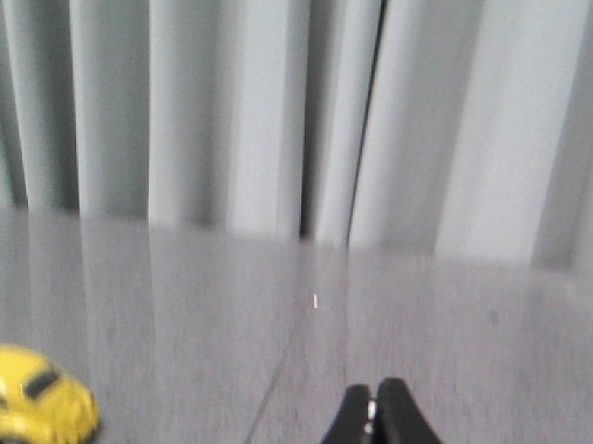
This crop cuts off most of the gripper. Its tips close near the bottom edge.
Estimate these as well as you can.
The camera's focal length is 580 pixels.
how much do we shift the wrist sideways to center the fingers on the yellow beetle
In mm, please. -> About 157 mm left.
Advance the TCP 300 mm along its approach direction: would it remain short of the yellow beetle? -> No.
